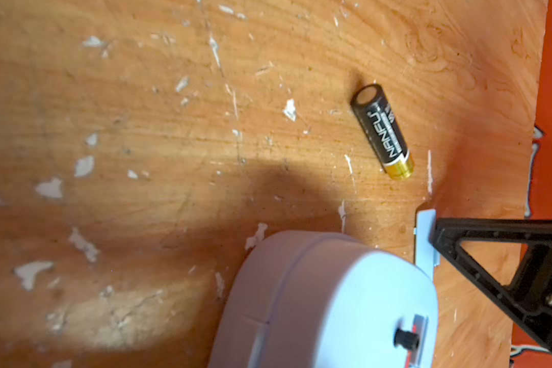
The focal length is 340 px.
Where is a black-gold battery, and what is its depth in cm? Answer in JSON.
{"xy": [382, 139], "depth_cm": 15.7}
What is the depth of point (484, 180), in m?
0.324
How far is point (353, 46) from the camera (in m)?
0.149
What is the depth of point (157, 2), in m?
0.086
